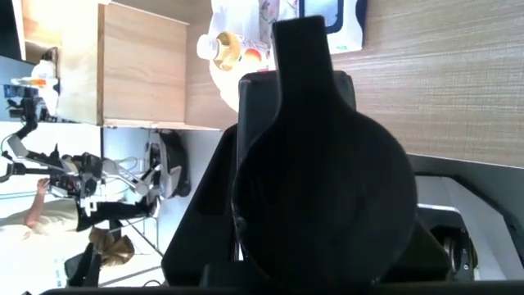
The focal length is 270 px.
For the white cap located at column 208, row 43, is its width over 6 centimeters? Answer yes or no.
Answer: no
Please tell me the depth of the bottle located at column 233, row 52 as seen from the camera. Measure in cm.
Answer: It's roughly 47.5 centimeters from the lens.
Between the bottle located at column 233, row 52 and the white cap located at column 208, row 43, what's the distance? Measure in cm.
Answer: 4.6 centimeters
